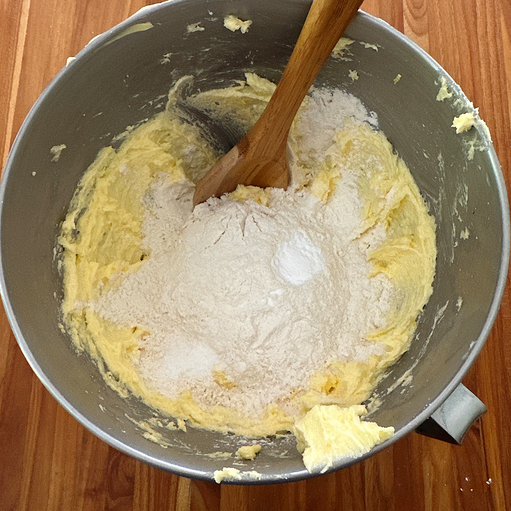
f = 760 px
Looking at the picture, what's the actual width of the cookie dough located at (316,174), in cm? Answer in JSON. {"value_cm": 17.2}
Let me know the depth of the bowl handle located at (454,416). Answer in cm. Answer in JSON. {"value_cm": 31.3}
